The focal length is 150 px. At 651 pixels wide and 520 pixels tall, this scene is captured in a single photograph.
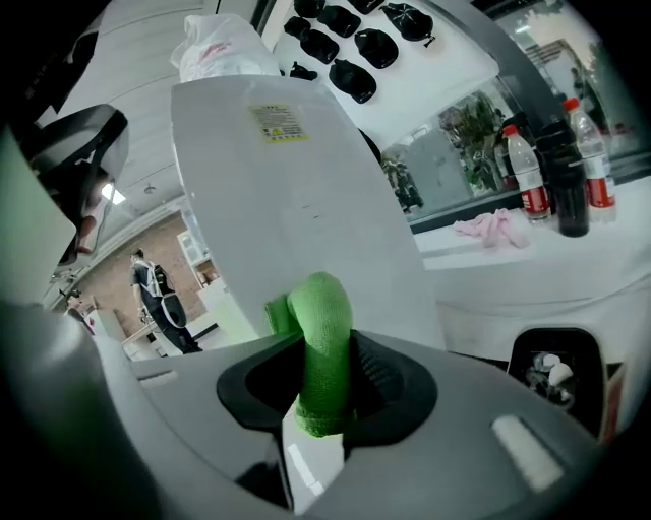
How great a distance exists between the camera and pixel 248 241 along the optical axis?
4.70 inches

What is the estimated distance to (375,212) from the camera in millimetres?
209

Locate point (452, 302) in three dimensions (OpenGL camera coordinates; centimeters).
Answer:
(26.9, -9.8, -27.0)

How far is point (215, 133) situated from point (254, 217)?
0.341 feet

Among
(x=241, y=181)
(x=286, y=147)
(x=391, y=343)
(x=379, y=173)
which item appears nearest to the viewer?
(x=391, y=343)

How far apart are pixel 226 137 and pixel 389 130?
26.04 inches

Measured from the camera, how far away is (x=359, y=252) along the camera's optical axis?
181 millimetres

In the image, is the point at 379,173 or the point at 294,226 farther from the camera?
the point at 379,173

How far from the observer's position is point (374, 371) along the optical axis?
7.1cm

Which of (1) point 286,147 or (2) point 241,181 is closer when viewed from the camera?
(2) point 241,181

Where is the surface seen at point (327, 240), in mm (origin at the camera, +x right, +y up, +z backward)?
(0, 17, -159)

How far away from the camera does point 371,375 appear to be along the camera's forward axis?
7.3cm

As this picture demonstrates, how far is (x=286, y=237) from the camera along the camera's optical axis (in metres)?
0.14

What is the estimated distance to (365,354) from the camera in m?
0.08

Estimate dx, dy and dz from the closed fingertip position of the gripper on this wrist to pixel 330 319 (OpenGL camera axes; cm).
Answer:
(0.9, 1.2, 1.1)

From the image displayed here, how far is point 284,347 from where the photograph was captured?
76 millimetres

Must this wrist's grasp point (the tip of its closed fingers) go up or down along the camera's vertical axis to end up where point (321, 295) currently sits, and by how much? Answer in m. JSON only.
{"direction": "up", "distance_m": 0.027}

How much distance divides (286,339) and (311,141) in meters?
0.21

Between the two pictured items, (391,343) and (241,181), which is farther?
(241,181)

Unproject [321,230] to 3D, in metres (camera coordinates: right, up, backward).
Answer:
(-0.005, 0.028, -0.158)

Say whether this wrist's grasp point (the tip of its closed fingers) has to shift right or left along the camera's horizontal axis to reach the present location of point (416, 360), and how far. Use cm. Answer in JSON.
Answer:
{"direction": "right", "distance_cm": 4.9}

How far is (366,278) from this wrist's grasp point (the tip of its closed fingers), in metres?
0.10

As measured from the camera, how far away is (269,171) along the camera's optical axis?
5.33 inches

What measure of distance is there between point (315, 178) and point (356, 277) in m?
0.12

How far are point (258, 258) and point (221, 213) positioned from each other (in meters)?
0.05

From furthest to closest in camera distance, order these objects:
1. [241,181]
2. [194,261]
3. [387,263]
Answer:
[194,261], [387,263], [241,181]

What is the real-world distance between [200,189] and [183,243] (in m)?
3.51
